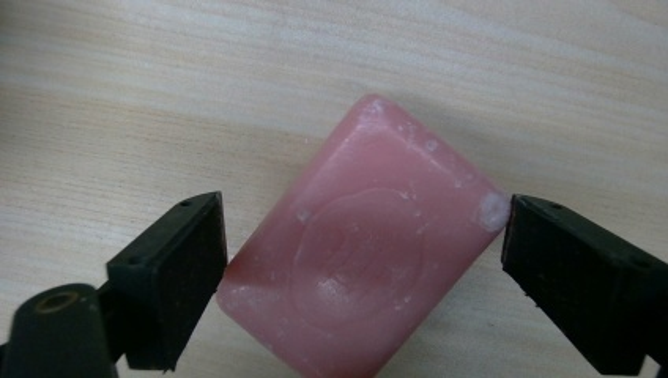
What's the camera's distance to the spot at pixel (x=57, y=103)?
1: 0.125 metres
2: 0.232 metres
1
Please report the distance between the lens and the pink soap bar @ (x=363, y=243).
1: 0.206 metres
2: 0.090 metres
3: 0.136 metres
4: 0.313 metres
2
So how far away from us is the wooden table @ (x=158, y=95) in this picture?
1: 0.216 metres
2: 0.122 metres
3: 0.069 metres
2
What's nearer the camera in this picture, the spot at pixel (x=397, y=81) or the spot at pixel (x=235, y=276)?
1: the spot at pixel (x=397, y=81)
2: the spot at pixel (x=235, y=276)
2
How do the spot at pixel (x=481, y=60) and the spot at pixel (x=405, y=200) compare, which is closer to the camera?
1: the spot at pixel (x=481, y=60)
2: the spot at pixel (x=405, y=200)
2
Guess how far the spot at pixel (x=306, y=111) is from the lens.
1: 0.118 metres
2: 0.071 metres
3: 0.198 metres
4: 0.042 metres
1
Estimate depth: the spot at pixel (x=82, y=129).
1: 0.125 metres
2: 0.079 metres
1
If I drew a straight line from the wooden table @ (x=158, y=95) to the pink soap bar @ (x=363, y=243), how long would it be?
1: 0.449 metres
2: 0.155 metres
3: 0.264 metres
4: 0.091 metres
4
